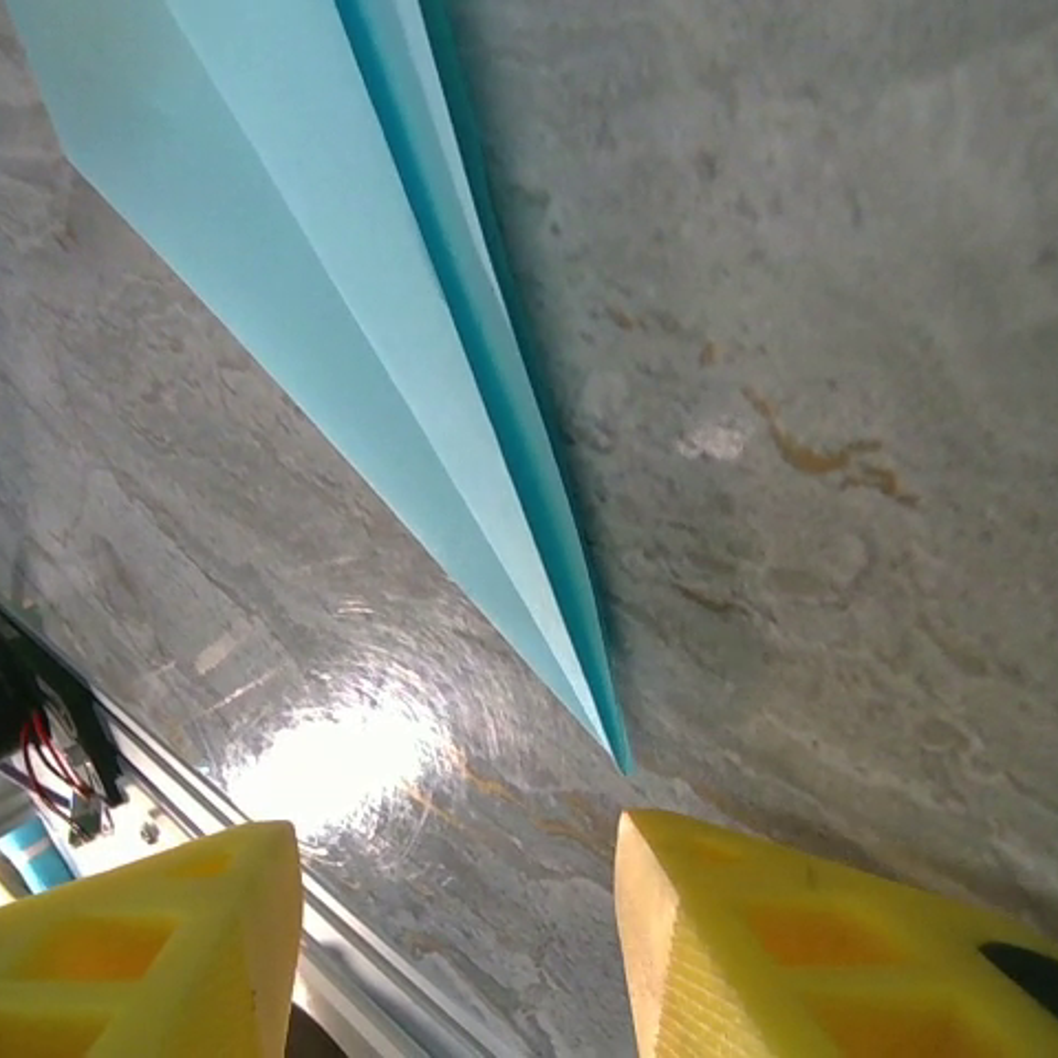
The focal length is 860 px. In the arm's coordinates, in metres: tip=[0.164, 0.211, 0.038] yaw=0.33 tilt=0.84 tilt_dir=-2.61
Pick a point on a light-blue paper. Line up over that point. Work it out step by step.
Light-blue paper: at (278, 142)
Spot straight below the gripper: (598, 743)
Error right in the image: about -0.057 m
Error up in the image: about 0.063 m
Image right, in the arm's axes = (cos(yaw), sin(yaw)) = (cos(0.33), sin(0.33)) = (0.946, 0.324)
Image up, in the arm's axes = (-sin(yaw), cos(yaw)) = (-0.324, 0.946)
Move = error right * image right + error up * image up = -0.057 * (0.946, 0.324) + 0.063 * (-0.324, 0.946) = (-0.074, 0.041) m
New position = tip + move = (0.164, 0.211) + (-0.074, 0.041) = (0.090, 0.252) m
Distance to move = sqrt((-0.074)^2 + 0.041^2) = 0.085 m
Lined up before moving (within 0.02 m)? 0.085 >= 0.02, so no
